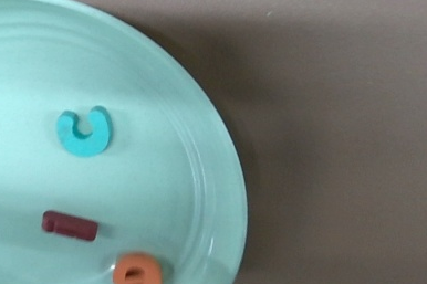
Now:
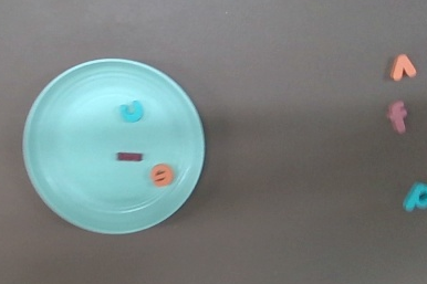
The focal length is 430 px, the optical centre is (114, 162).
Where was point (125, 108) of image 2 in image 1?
[73, 122]
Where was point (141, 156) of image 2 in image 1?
[96, 229]
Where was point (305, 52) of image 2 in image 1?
out of view
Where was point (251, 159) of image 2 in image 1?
[349, 277]
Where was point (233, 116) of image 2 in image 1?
[334, 179]
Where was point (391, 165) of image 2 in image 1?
out of view
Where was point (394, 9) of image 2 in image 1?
out of view
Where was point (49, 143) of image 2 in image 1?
out of view
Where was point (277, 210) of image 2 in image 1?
out of view
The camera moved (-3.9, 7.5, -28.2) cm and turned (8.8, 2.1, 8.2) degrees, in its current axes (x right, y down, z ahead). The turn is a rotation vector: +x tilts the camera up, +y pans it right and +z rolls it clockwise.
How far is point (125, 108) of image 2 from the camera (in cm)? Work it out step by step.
In image 1: (73, 122)
Lens distortion: small
Without the rotation = (73, 122) rotated by (-8.8, -2.1, -8.2) degrees = (57, 195)
Parallax in y = 195 - 108 = 87 px
Pixels from centre = 195 - 162 = 33 px
Depth = (focal length × move down - pixels from centre × move ahead) / parallax = (430 × 7.5 - 33 × (-28.2)) / 87 = (3225 - (-930.6)) / 87 = 4155.6 / 87 = 47.8 cm
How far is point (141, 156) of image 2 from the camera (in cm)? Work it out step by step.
In image 1: (96, 229)
Lens distortion: small
Without the rotation = (96, 229) rotated by (-8.8, -2.1, -8.2) degrees = (94, 302)
Parallax in y = 302 - 156 = 146 px
Pixels from centre = 302 - 162 = 140 px
Depth = (focal length × move down - pixels from centre × move ahead) / parallax = (430 × 7.5 - 140 × (-28.2)) / 146 = (3225 - (-3948)) / 146 = 7173 / 146 = 49.1 cm
